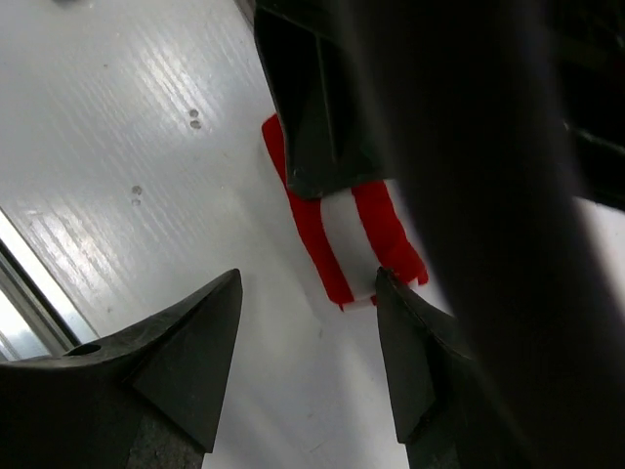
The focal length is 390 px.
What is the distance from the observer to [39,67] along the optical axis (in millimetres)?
155

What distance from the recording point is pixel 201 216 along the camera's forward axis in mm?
171

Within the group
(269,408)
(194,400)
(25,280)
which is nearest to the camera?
(194,400)

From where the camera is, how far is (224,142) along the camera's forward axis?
176 mm

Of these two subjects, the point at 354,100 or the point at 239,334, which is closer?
the point at 354,100

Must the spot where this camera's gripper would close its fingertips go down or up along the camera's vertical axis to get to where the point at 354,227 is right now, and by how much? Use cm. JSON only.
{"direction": "up", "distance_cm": 2.1}

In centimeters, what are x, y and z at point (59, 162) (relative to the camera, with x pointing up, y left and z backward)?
(2.9, 10.7, -15.5)

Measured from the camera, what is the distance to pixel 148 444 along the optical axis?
73 millimetres

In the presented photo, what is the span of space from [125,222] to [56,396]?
125 millimetres

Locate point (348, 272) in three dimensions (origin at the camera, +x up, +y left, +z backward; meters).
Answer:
(-0.016, -0.011, -0.154)

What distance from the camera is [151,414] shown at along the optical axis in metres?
0.073

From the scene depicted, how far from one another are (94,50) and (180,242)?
0.090 meters

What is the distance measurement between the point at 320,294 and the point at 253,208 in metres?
0.052

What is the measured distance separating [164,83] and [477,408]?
17.4 centimetres

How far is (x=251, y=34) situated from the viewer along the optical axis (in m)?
0.184

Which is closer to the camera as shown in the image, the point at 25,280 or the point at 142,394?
the point at 142,394

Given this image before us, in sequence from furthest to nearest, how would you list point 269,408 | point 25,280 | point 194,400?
point 269,408 → point 25,280 → point 194,400

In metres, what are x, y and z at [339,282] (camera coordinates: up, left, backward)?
(-0.020, -0.008, -0.157)

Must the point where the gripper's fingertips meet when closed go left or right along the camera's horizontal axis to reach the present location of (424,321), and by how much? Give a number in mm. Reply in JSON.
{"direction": "right", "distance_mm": 30}

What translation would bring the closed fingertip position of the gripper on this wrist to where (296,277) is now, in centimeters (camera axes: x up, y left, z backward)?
(-0.3, 0.6, -3.3)

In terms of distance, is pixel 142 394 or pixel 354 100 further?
pixel 354 100

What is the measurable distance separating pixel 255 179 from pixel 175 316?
9.4 centimetres

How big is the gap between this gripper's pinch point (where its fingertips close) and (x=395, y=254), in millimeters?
36

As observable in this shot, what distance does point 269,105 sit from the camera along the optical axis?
0.604 feet

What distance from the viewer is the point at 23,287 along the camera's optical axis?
5.82 inches

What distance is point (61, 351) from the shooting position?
14.9 centimetres

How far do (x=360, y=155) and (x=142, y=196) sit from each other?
9.9cm
